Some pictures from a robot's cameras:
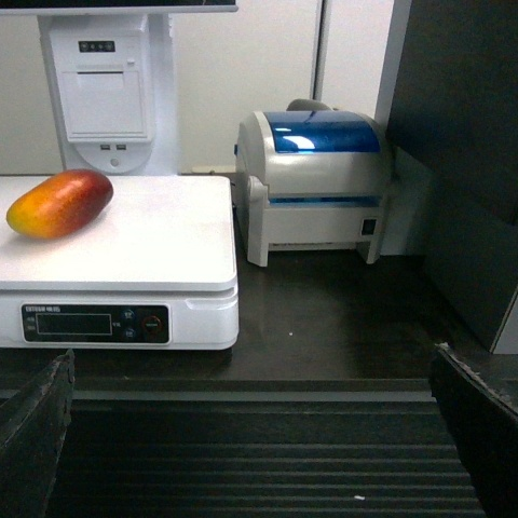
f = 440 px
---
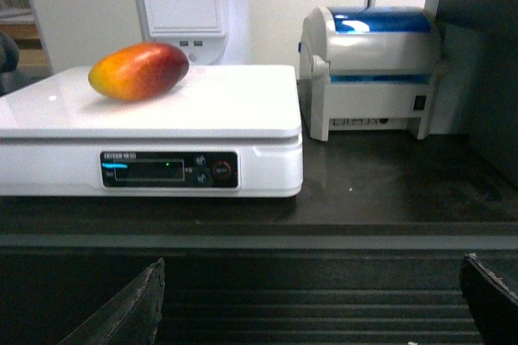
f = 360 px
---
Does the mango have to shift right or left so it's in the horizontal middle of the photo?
right
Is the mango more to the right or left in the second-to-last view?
left
